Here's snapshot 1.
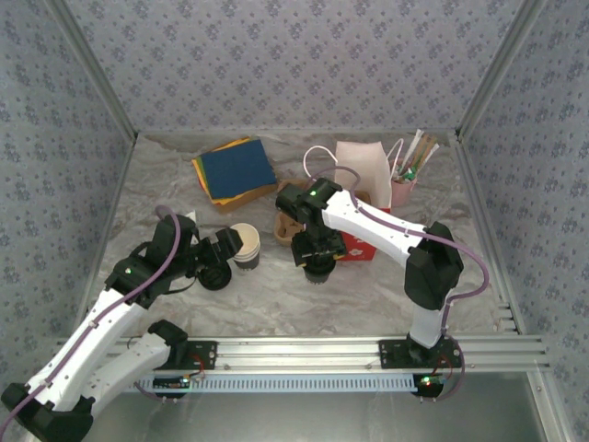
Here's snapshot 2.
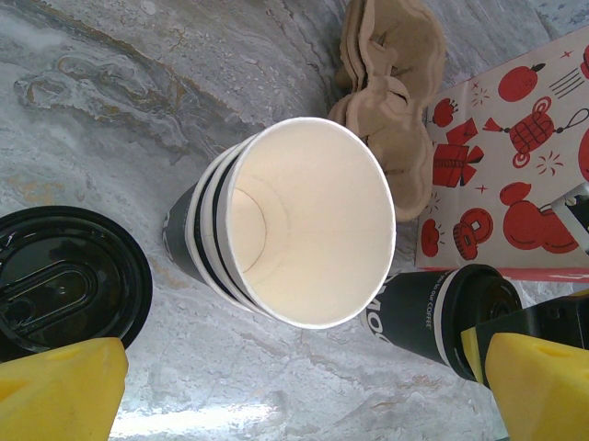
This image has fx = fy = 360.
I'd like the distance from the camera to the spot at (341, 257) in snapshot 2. Roughly 192 millimeters.
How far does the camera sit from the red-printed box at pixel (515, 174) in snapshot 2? Roughly 320 millimeters.
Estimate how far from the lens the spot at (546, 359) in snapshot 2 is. Roughly 73 millimeters.
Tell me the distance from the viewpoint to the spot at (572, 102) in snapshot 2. Roughly 293 millimeters.
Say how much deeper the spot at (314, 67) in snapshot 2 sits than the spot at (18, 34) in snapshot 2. Roughly 127 millimeters.
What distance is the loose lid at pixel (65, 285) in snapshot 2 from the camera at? Roughly 195 millimeters.
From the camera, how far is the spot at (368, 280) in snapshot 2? Roughly 170 millimeters.
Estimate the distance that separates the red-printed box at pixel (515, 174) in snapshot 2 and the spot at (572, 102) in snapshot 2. Roughly 69 millimeters.
